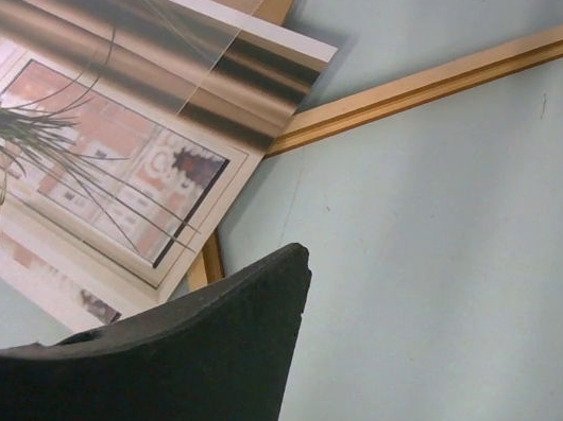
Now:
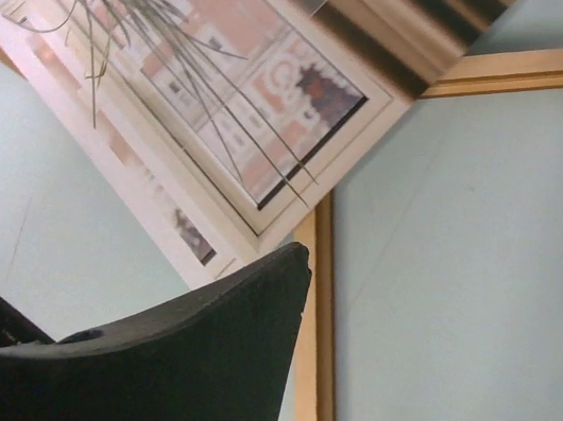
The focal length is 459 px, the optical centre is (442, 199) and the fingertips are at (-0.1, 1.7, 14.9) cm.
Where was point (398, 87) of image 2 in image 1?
[251, 146]
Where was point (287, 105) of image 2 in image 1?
[167, 183]
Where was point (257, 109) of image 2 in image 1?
[143, 193]
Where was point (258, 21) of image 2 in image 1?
[135, 129]
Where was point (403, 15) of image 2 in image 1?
[245, 96]
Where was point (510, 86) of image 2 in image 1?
[338, 127]
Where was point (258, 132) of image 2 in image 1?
[146, 209]
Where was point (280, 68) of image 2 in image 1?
[158, 157]
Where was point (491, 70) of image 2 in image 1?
[319, 118]
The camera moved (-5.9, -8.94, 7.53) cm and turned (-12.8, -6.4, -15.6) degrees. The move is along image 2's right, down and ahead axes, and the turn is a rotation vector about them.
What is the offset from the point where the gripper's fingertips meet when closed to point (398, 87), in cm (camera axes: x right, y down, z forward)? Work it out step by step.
Match in image 1: (251, 146)
Lens distortion: small
With the camera's turn undone = (251, 146) rotated by (12.8, 6.4, 15.6) degrees = (334, -2)
Shift in y = -2 - 87 = -89 px
Pixels from centre = -2 - 199 = -201 px
Depth = (focal length × move down - pixels from centre × move ahead) / shift = (459 × (-8.94) - (-201) × 7.53) / (-89) = (-4103.46 - (-1513.53)) / (-89) = -2589.93 / (-89) = 29.1 cm
Right of the camera = (x - centre x) × depth / focal length = (398 - 442) × 29.1 / 459 = -2.8 cm
Down from the camera = (y - centre y) × depth / focal length = (87 - 199) × 29.1 / 459 = -7.1 cm
From the fingertips = (right, down, depth) - fingertips = (-2.8, -7.1, 29.1) - (-0.1, 1.7, 14.9) = (-2.7, -8.8, 14.2) cm
Between the fingers? no
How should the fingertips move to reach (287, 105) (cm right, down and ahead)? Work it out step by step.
Match in image 1: (167, 183)
Lens distortion: small
With the camera's turn undone = (167, 183) rotated by (12.8, 6.4, 15.6) degrees = (248, 16)
Shift in y = 16 - 105 = -89 px
Pixels from centre = 16 - 199 = -183 px
Depth = (focal length × move down - pixels from centre × move ahead) / shift = (459 × (-8.94) - (-183) × 7.53) / (-89) = (-4103.46 - (-1377.99)) / (-89) = -2725.47 / (-89) = 30.6 cm
Right of the camera = (x - centre x) × depth / focal length = (287 - 442) × 30.6 / 459 = -10.3 cm
Down from the camera = (y - centre y) × depth / focal length = (105 - 199) × 30.6 / 459 = -6.3 cm
From the fingertips = (right, down, depth) - fingertips = (-10.3, -6.3, 30.6) - (-0.1, 1.7, 14.9) = (-10.2, -8.0, 15.7) cm
Between the fingers? no
